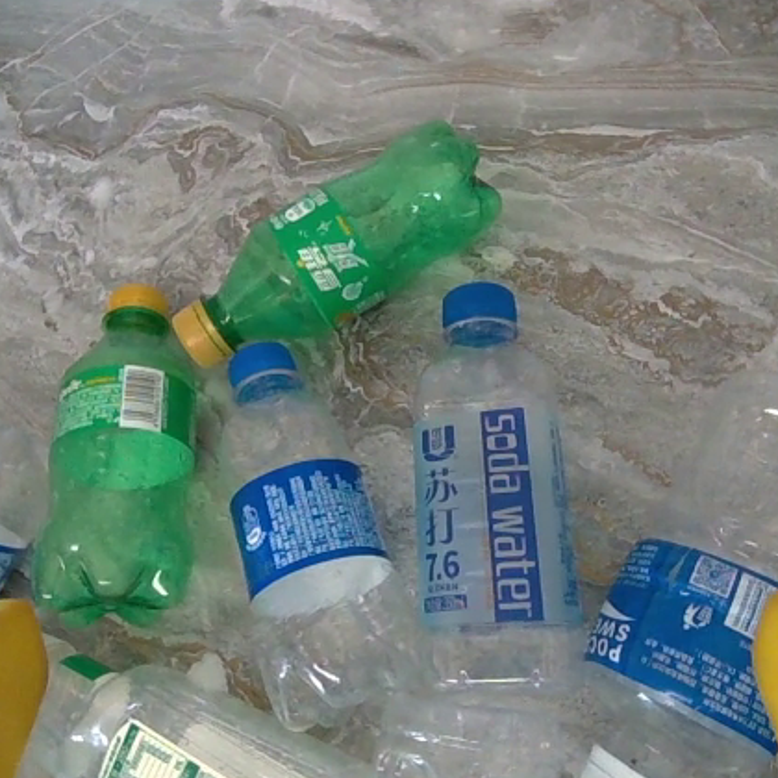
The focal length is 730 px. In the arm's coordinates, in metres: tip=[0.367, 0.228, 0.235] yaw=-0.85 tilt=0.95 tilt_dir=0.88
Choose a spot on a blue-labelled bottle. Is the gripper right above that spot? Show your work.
Blue-labelled bottle: at (499, 597)
Spot straight below the gripper: (510, 697)
Offset right in the image ≈ -0.001 m
Offset up in the image ≈ 0.030 m
Image right, in the arm's axes = (cos(yaw), sin(yaw)) = (cos(-0.85), sin(-0.85)) = (0.660, -0.751)
Image up, in the arm's axes = (-sin(yaw), cos(yaw)) = (0.751, 0.660)
Move = offset right × image right + offset up × image up = -0.001 × (0.660, -0.751) + 0.030 × (0.751, 0.660) = (0.022, 0.021) m
Target = tip + move = (0.367, 0.228) + (0.022, 0.021) = (0.389, 0.249) m
Length of the move = √(0.022² + 0.021²) = 0.030 m
Lined up (within 0.02 m)? 0.030 ≥ 0.02, so no
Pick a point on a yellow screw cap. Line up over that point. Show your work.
Yellow screw cap: at (195, 328)
Spot straight below the gripper: (510, 697)
Offset right in the image ≈ -0.127 m
Offset up in the image ≈ 0.154 m
Image right, in the arm's axes = (cos(yaw), sin(yaw)) = (cos(-0.85), sin(-0.85)) = (0.660, -0.751)
Image up, in the arm's axes = (-sin(yaw), cos(yaw)) = (0.751, 0.660)
Move = offset right × image right + offset up × image up = -0.127 × (0.660, -0.751) + 0.154 × (0.751, 0.660) = (0.032, 0.197) m
Target = tip + move = (0.367, 0.228) + (0.032, 0.197) = (0.399, 0.425) m
Length of the move = √(0.032² + 0.197²) = 0.200 m
Lined up to begin with (within 0.02 m)? 0.200 ≥ 0.02, so no
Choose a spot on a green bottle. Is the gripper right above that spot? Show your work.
Green bottle: at (360, 236)
Spot straight below the gripper: (510, 697)
Offset right in the image ≈ -0.047 m
Offset up in the image ≈ 0.183 m
Image right, in the arm's axes = (cos(yaw), sin(yaw)) = (cos(-0.85), sin(-0.85)) = (0.660, -0.751)
Image up, in the arm's axes = (-sin(yaw), cos(yaw)) = (0.751, 0.660)
Move = offset right × image right + offset up × image up = -0.047 × (0.660, -0.751) + 0.183 × (0.751, 0.660) = (0.106, 0.156) m
Target = tip + move = (0.367, 0.228) + (0.106, 0.156) = (0.473, 0.384) m
Length of the move = √(0.106² + 0.156²) = 0.189 m
Lined up (within 0.02 m)? 0.189 ≥ 0.02, so no
